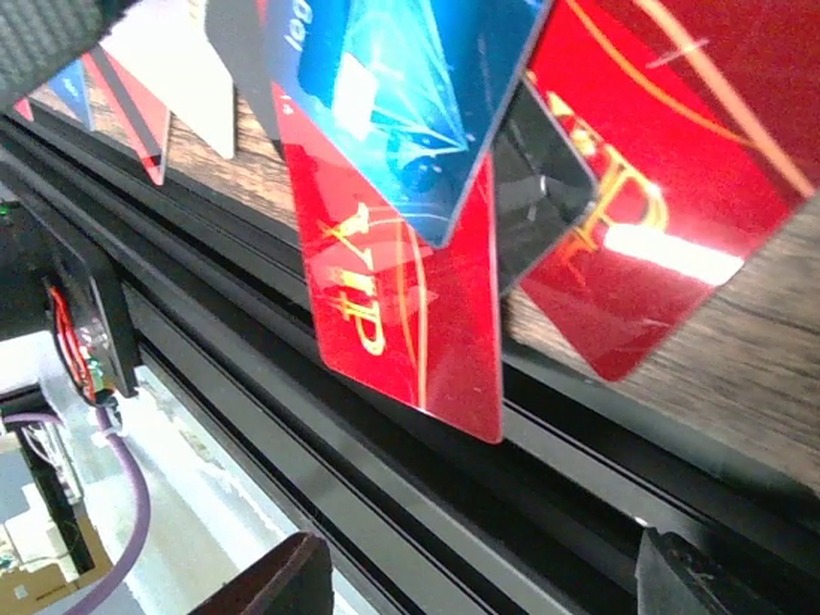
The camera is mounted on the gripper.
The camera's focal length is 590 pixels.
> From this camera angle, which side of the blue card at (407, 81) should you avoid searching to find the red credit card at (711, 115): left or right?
left
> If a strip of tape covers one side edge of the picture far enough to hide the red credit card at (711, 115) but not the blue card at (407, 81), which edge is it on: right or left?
right
